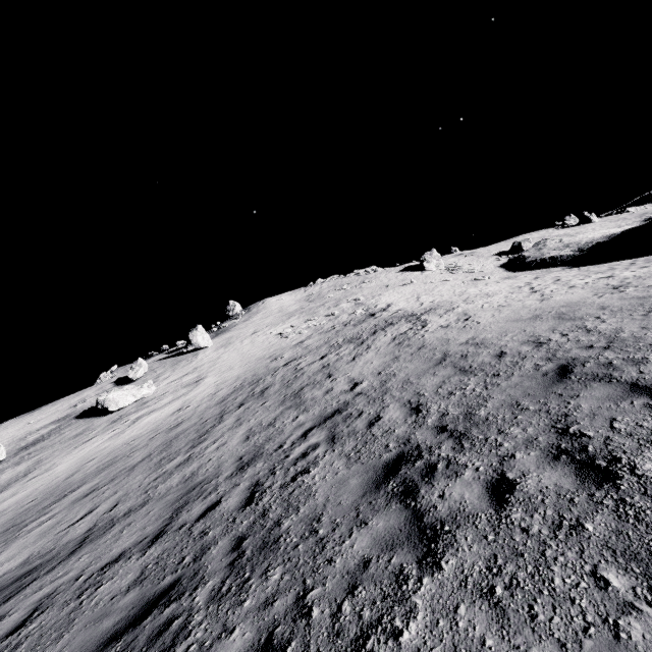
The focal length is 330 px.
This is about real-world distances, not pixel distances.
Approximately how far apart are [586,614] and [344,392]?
8932 millimetres

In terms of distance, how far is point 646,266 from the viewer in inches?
695

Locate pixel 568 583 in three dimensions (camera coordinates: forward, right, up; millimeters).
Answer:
(2682, 1999, -2116)

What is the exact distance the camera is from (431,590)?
311 centimetres

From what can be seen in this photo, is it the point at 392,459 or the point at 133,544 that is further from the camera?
the point at 133,544

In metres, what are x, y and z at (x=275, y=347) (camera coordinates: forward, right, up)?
(26.98, -4.17, -1.81)

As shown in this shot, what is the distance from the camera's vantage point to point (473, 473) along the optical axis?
4609mm

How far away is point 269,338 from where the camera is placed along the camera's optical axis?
31062mm

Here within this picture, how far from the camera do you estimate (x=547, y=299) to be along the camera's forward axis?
47.6 feet

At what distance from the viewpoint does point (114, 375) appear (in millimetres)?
55000

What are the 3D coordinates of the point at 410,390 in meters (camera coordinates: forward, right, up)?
(9.09, 2.34, -1.80)

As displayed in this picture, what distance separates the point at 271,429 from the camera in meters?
10.6

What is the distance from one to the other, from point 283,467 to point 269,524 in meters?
2.02

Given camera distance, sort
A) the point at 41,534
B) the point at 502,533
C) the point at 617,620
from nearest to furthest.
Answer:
1. the point at 617,620
2. the point at 502,533
3. the point at 41,534

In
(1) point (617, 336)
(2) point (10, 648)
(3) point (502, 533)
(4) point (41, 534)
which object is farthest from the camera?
(4) point (41, 534)

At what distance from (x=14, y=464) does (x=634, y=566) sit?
26741 mm

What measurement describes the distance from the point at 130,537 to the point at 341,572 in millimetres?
5977

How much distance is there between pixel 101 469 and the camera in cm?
1377

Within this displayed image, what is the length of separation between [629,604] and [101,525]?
11022 millimetres

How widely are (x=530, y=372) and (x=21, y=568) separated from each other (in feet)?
43.3

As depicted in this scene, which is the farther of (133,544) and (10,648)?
(133,544)

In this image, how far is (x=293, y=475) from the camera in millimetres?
6953

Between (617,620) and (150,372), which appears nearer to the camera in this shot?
(617,620)
